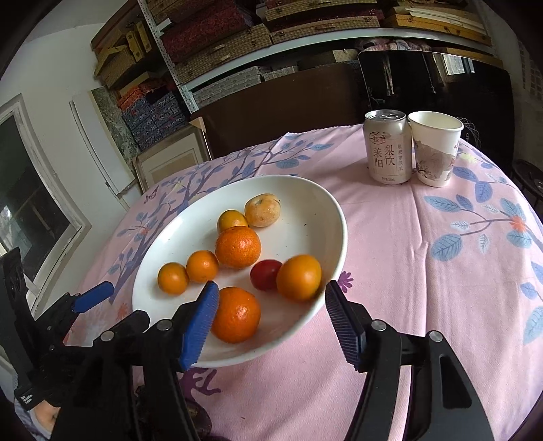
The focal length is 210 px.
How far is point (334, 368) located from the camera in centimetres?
12.5

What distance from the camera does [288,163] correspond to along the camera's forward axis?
1.199 ft

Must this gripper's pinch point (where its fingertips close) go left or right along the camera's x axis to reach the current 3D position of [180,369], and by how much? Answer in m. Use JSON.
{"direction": "left", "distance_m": 0.035}

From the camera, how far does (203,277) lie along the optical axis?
0.202 meters

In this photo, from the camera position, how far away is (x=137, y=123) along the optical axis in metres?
1.129

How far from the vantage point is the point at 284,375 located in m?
0.133

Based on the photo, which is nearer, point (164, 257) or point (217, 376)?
point (217, 376)

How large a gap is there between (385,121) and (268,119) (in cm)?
89.0

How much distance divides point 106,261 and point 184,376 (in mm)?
366

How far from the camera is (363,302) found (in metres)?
0.154

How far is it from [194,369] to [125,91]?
170.6cm

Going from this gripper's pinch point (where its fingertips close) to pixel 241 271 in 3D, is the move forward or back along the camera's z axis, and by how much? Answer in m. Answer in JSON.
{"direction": "forward", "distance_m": 0.087}

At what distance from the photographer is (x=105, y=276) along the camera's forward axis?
0.323 m

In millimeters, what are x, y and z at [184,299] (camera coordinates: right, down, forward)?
(-100, 77, 213)

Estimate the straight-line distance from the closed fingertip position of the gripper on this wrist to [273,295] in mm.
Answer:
54

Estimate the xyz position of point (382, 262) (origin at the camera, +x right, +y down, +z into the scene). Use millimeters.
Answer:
(100, 29, 172)

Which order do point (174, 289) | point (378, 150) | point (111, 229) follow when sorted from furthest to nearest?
1. point (111, 229)
2. point (378, 150)
3. point (174, 289)

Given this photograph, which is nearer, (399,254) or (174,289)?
(399,254)

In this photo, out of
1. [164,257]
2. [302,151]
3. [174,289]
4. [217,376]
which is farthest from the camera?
[302,151]

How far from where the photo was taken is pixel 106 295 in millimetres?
177

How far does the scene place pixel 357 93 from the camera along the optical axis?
29.90 inches

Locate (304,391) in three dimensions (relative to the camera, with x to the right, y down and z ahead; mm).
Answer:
(23, 117, 118)

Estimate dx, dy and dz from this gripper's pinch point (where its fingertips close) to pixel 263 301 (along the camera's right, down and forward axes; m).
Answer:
(-0.010, 0.026, 0.050)

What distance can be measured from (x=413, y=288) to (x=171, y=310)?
9.54 inches

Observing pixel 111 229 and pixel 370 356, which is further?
pixel 111 229

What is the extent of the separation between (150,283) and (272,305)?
0.544 ft

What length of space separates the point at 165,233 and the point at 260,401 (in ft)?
0.836
